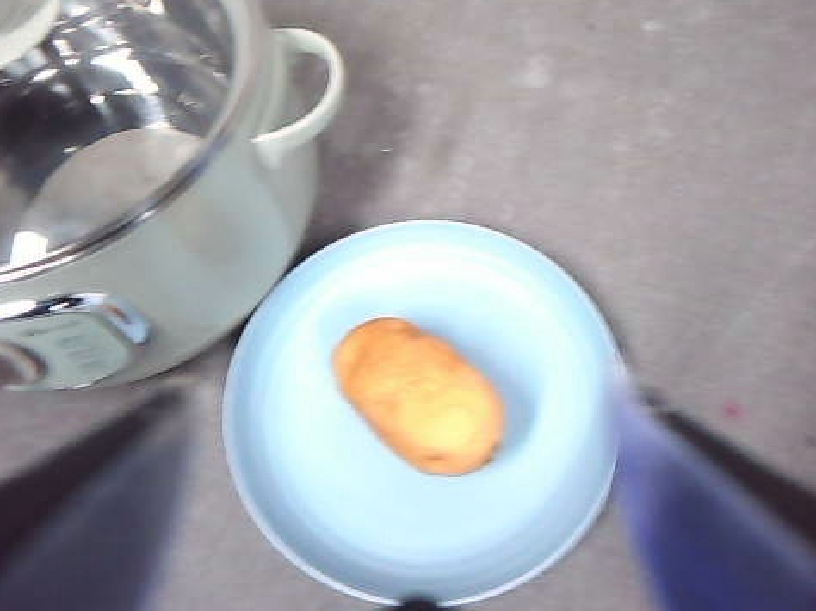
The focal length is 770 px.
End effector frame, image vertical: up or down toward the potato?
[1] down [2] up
1
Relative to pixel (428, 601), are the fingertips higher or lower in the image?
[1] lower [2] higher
2
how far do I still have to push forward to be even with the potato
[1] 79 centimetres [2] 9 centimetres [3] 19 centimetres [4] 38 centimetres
3
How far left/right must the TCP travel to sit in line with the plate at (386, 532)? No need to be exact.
left: 1 centimetre
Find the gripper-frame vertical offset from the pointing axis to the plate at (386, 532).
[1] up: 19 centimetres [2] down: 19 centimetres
2
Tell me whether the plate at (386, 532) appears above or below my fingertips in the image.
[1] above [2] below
2
